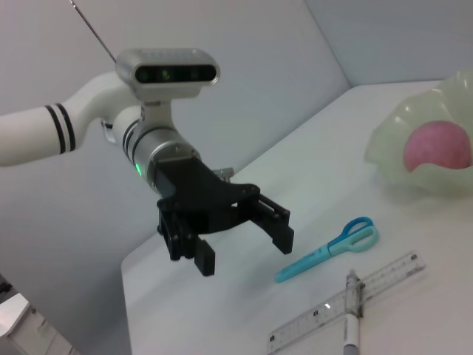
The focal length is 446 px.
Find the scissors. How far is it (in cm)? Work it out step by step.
Pixel: (328, 248)
Opposite edges: (275, 277), (374, 227)
Apparent size = √((374 − 275)² + (277 − 227)²) = 111 px
Physical size ≈ 12.0 cm
Distance = focal length × physical size ÷ apparent size = 446 × 12.0 ÷ 111 = 48.2 cm
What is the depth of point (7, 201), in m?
0.80
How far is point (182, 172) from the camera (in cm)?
44.5
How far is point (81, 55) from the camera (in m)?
0.80
